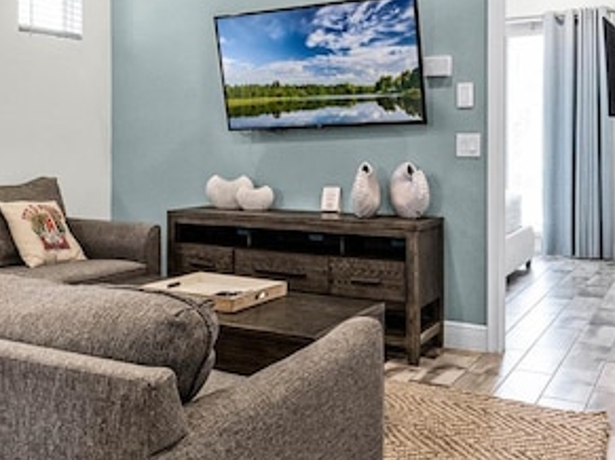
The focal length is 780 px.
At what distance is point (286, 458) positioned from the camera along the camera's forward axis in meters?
1.42

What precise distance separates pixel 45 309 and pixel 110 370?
0.84 feet

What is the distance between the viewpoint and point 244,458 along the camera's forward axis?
4.20 feet

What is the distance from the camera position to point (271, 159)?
4683mm

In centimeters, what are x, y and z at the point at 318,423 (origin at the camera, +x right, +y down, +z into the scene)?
(1, 36, 153)

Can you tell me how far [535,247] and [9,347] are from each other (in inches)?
273

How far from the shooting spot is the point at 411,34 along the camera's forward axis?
4164 mm

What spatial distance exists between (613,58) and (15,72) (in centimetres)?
530

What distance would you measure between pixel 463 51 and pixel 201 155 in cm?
174

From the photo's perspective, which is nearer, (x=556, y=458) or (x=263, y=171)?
(x=556, y=458)

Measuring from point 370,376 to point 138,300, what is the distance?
697 mm

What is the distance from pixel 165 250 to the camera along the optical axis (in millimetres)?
4766

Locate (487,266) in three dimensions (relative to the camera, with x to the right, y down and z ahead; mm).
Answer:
(896, 175, 4169)

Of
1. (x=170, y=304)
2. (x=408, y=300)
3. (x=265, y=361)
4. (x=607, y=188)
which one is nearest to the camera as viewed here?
(x=170, y=304)

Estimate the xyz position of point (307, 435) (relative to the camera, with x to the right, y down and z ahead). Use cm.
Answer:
(-1, 37, 149)

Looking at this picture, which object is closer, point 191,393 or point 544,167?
point 191,393

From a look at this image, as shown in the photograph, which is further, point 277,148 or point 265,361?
point 277,148

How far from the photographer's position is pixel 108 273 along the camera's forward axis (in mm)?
3768

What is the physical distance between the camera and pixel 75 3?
4.76 meters

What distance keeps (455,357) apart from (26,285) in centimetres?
299

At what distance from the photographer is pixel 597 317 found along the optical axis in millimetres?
5065

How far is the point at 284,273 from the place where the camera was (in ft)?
13.8

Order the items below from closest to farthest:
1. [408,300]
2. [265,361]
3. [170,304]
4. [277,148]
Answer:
[170,304] → [265,361] → [408,300] → [277,148]
